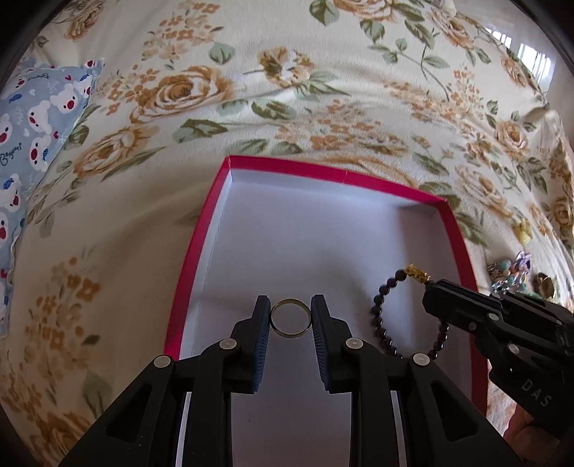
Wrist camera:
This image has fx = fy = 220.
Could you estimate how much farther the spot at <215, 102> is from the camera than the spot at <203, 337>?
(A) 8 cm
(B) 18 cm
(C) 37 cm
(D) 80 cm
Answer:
B
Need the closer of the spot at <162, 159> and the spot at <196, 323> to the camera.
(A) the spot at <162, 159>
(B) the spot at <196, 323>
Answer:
B
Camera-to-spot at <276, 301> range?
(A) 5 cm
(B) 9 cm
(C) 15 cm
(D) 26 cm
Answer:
C
